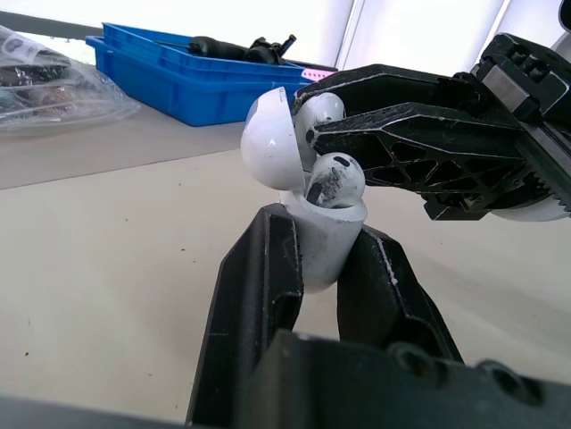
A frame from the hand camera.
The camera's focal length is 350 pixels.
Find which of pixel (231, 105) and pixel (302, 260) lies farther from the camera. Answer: pixel (231, 105)
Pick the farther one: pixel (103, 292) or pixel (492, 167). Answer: pixel (103, 292)
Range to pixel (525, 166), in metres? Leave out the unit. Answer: 0.105
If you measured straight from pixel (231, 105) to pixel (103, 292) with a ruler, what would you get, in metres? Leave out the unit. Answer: 0.366
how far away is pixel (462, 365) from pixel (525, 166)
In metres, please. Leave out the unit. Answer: 0.080
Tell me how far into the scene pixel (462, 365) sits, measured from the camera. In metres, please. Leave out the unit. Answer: 0.051
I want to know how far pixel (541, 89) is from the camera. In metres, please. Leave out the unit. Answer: 0.102
